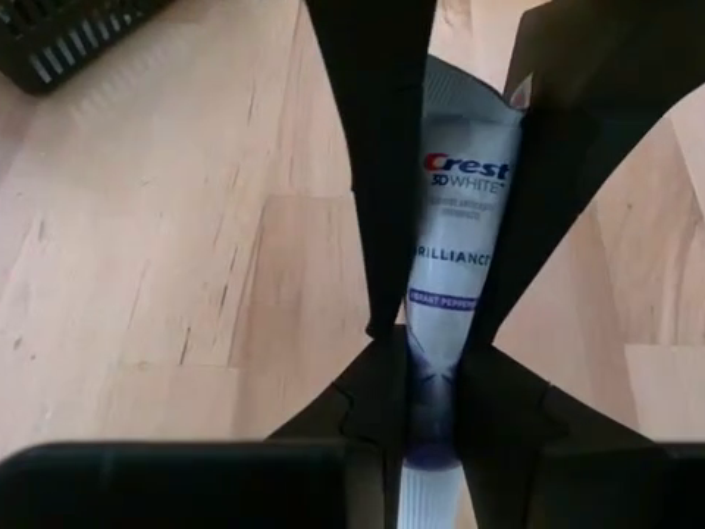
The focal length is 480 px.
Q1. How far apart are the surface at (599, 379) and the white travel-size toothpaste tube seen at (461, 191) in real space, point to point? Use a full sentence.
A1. The distance separating the surface at (599, 379) and the white travel-size toothpaste tube seen at (461, 191) is roughly 117 mm.

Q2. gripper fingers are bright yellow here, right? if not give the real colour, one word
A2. Black

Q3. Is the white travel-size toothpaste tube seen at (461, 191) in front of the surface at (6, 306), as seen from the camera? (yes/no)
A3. yes

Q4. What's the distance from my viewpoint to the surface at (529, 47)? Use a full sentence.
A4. The surface at (529, 47) has a depth from the camera of 98 mm.

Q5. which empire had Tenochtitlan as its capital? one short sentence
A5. Tenochtitlan was the capital of the Aztec Empire.

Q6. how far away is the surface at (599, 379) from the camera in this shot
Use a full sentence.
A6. The camera is separated from the surface at (599, 379) by 162 mm.

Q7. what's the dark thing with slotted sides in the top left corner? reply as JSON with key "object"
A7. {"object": "basket"}

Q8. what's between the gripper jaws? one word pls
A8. Toothpaste

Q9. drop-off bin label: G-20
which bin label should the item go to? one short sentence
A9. It should go to the bin labelled G-20.

